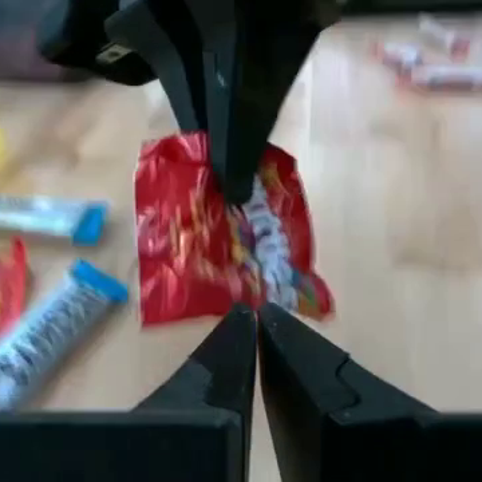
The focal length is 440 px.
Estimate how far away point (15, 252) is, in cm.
23.7
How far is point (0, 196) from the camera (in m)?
0.29
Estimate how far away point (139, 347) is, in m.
0.19
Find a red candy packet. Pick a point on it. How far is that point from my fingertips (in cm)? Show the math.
Where the fingertips would meet: pixel (256, 320), depth ≈ 11.0 cm
Red candy packet: pixel (205, 247), depth ≈ 14.3 cm
Forward = object depth - fingertip depth = 14.3 - 11.0 = 3.3 cm
Right of the fingertips ≈ -1.4 cm
Down from the fingertips ≈ -1.8 cm
Total distance = √(forward² + right² + down²) = √(3.3² + (-1.4)² + (-1.8)²) = 4.0 cm
